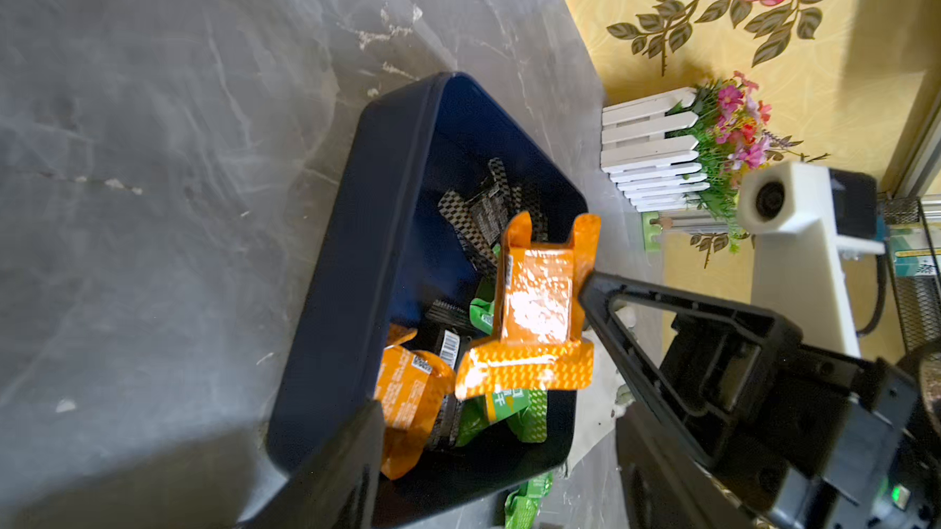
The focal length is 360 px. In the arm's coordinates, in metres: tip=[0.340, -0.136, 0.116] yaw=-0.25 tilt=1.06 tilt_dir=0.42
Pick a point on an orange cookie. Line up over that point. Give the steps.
Orange cookie: pixel (533, 308)
Going straight down, the gripper lands at: (347, 374)
Offset right in the image ≈ 0.065 m
Offset up in the image ≈ 0.019 m
Image right, in the arm's axes = (cos(yaw), sin(yaw)) = (cos(-0.25), sin(-0.25)) = (0.969, -0.247)
Image up, in the arm's axes = (-sin(yaw), cos(yaw)) = (0.247, 0.969)
Move = offset right × image right + offset up × image up = 0.065 × (0.969, -0.247) + 0.019 × (0.247, 0.969) = (0.068, 0.002) m
Goal = tip + move = (0.340, -0.136) + (0.068, 0.002) = (0.408, -0.134) m
Distance to move = √(0.068² + 0.002²) = 0.068 m
Already lined up (within 0.02 m)? 0.068 ≥ 0.02, so no
